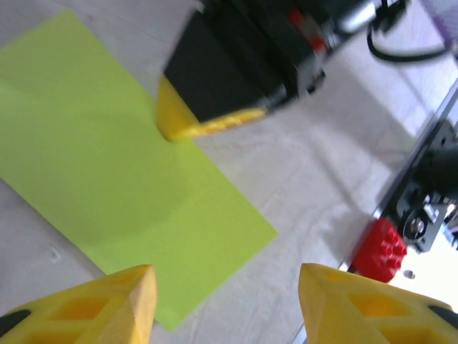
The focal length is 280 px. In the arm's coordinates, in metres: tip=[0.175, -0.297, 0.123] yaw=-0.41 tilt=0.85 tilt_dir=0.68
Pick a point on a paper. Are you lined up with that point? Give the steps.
Paper: pixel (136, 198)
Where the gripper would land if it went straight down: (150, 267)
Offset right in the image ~ -0.012 m
Offset up in the image ~ 0.044 m
Image right, in the arm's axes = (cos(yaw), sin(yaw)) = (cos(-0.41), sin(-0.41)) = (0.917, -0.399)
Image up, in the arm's axes = (-sin(yaw), cos(yaw)) = (0.399, 0.917)
Move = offset right * image right + offset up * image up = -0.012 * (0.917, -0.399) + 0.044 * (0.399, 0.917) = (0.007, 0.045) m
Target = tip + move = (0.175, -0.297) + (0.007, 0.045) = (0.182, -0.252) m
Distance to move = sqrt(0.007**2 + 0.045**2) = 0.046 m
Lined up (within 0.02 m)? 0.046 >= 0.02, so no
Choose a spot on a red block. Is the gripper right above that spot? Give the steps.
Red block: pixel (377, 261)
Where the gripper would land if it went straight down: (150, 267)
Offset right in the image ~ 0.203 m
Offset up in the image ~ 0.000 m
Image right, in the arm's axes = (cos(yaw), sin(yaw)) = (cos(-0.41), sin(-0.41)) = (0.917, -0.399)
Image up, in the arm's axes = (-sin(yaw), cos(yaw)) = (0.399, 0.917)
Move = offset right * image right + offset up * image up = 0.203 * (0.917, -0.399) + 0.000 * (0.399, 0.917) = (0.186, -0.081) m
Target = tip + move = (0.175, -0.297) + (0.186, -0.081) = (0.361, -0.378) m
Distance to move = sqrt(0.186**2 + (-0.081)**2) = 0.203 m
Lined up (within 0.02 m)? 0.203 >= 0.02, so no
